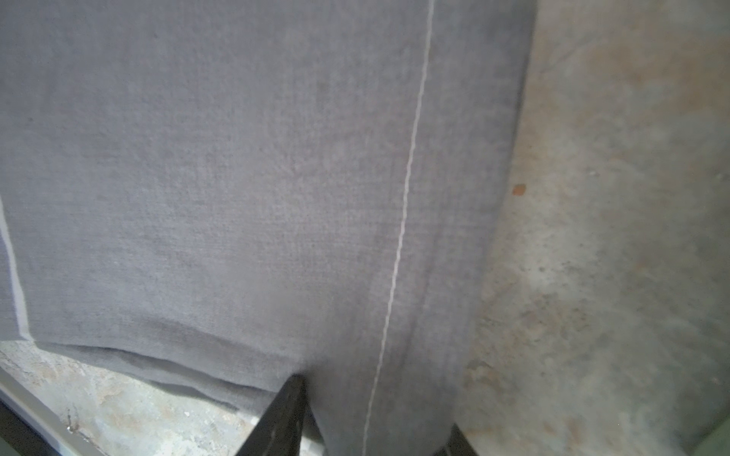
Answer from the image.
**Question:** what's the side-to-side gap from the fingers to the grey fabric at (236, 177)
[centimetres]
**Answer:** 3.9 cm to the left.

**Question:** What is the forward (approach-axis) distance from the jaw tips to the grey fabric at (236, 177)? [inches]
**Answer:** ~0.6 in.

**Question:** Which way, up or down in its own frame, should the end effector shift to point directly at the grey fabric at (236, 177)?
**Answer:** Up.

